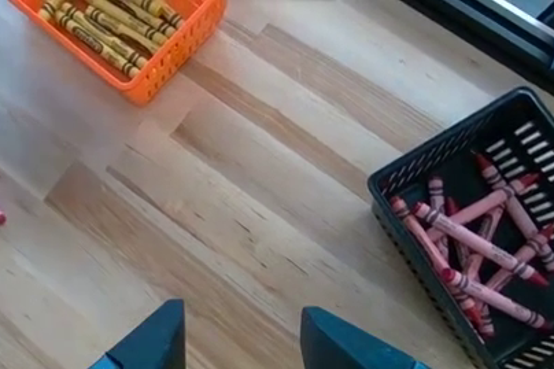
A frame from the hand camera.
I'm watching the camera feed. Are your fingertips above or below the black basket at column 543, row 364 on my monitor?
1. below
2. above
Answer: 2
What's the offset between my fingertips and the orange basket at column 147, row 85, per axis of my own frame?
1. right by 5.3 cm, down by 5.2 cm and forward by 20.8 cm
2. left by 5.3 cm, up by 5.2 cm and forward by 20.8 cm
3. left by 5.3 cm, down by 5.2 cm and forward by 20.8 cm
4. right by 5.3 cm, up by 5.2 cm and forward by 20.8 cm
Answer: 2
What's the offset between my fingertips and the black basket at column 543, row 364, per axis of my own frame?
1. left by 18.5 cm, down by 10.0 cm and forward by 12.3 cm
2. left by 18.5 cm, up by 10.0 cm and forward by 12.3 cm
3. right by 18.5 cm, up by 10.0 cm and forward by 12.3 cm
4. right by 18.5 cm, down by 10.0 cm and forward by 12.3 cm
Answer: 4
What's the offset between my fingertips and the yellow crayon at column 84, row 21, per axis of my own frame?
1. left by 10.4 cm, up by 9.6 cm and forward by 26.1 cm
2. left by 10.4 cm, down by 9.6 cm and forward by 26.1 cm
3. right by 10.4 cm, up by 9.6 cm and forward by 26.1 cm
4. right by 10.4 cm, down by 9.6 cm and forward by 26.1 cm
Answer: 1
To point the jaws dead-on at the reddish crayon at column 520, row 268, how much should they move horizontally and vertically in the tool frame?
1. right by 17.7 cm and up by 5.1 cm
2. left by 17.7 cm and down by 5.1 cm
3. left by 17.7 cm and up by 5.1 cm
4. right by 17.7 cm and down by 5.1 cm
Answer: 4
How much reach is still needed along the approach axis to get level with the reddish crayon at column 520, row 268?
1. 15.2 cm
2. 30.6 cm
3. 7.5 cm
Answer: 1
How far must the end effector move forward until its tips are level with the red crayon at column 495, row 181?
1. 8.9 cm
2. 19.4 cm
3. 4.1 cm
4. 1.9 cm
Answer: 2
